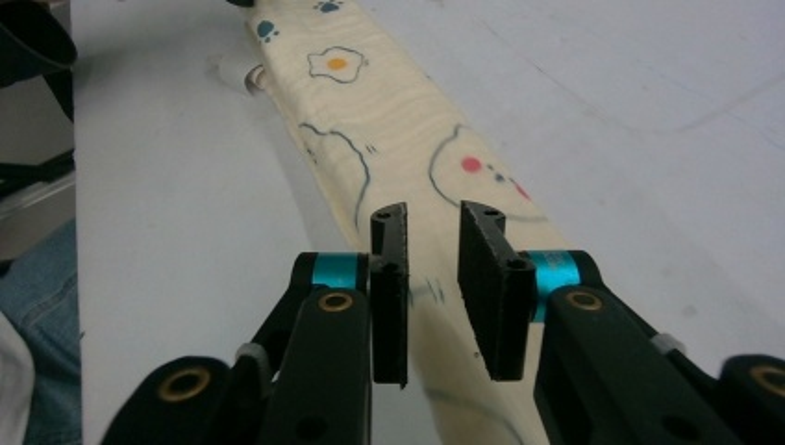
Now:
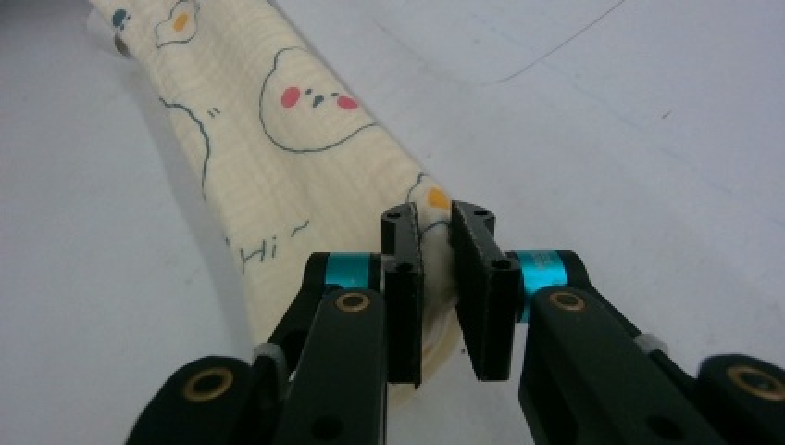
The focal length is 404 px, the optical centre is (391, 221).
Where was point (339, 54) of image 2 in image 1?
[493, 91]
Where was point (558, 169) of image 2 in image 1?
[758, 229]
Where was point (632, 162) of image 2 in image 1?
out of view
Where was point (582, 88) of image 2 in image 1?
[778, 142]
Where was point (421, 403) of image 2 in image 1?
out of view
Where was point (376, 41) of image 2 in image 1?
[532, 81]
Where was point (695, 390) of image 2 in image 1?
on the gripper
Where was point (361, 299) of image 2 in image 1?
on the gripper
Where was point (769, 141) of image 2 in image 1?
out of view
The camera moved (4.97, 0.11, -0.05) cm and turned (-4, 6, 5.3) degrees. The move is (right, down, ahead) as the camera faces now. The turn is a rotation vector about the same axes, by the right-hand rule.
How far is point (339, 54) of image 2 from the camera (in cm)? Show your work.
Same point in image 1: (493, 91)
Lens distortion: small
With the camera's turn undone = (493, 91) rotated by (4, -6, -5.3) degrees = (437, 55)
Disparity in x = 437 - 339 = 98 px
Pixels from centre = 437 - 391 = 46 px
Depth = (focal length × move right - pixels from centre × move ahead) / disparity = (404 × 4.97 - 46 × (-0.05)) / 98 = (2007.88 - (-2.3)) / 98 = 2010.18 / 98 = 20.5 cm
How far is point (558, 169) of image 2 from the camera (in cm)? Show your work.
Same point in image 1: (758, 229)
Lens distortion: small
With the camera's turn undone = (758, 229) rotated by (4, -6, -5.3) degrees = (686, 172)
Disparity in x = 686 - 558 = 128 px
Pixels from centre = 686 - 391 = 295 px
Depth = (focal length × move right - pixels from centre × move ahead) / disparity = (404 × 4.97 - 295 × (-0.05)) / 128 = (2007.88 - (-14.75)) / 128 = 2022.63 / 128 = 15.8 cm
